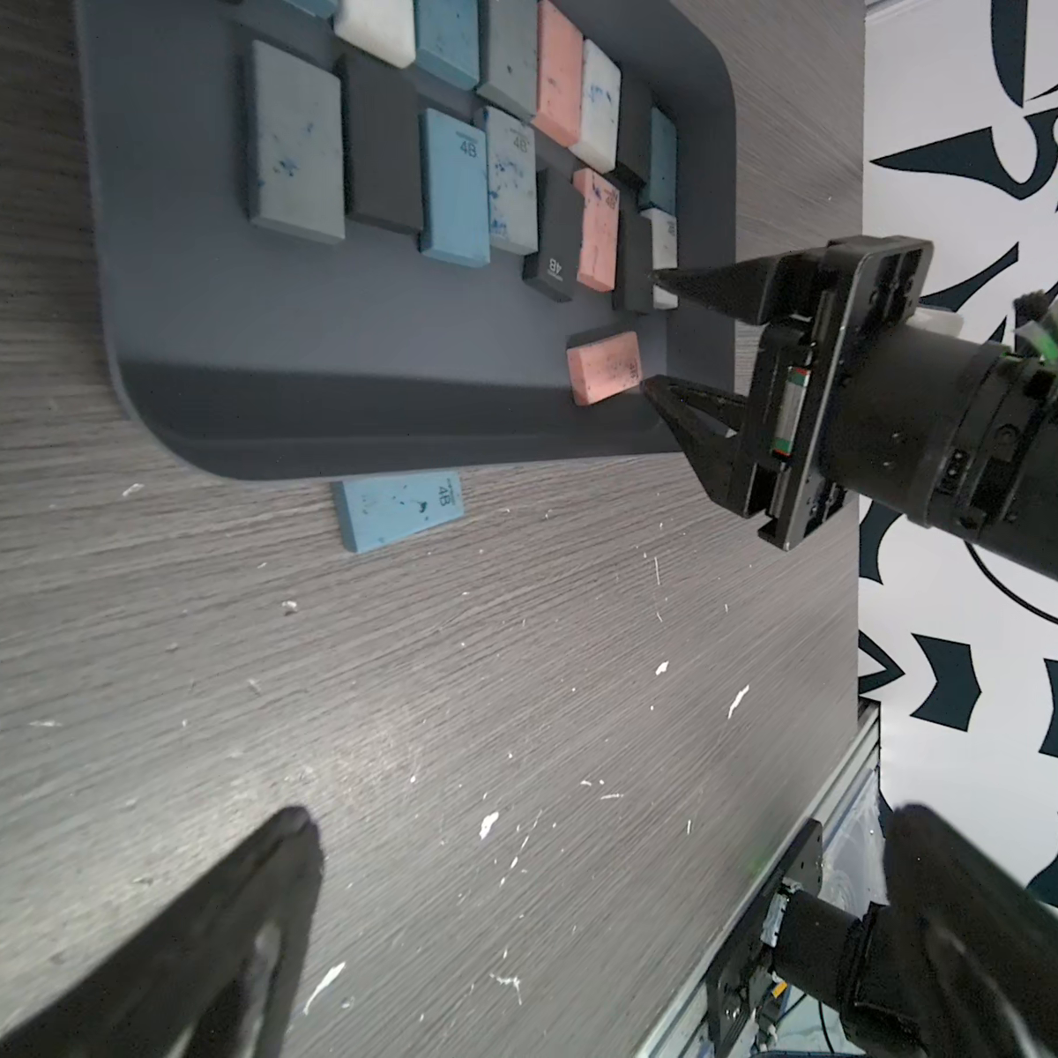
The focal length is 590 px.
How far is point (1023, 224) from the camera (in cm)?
56.1
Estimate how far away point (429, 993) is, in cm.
24.0
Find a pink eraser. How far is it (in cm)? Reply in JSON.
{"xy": [607, 361], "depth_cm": 28.6}
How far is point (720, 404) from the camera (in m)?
0.241
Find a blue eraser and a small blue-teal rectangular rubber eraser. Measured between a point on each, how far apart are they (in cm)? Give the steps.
Blue eraser: at (384, 509), depth ≈ 20.2 cm
Small blue-teal rectangular rubber eraser: at (455, 145), depth ≈ 21.2 cm
Gap in the image plane ≈ 12.4 cm
Depth gap = 21.2 − 20.2 = 1.0 cm
Distance = √(gap in the image plane² + depth gap²) = √(12.4² + 1.0²) = 12.4 cm
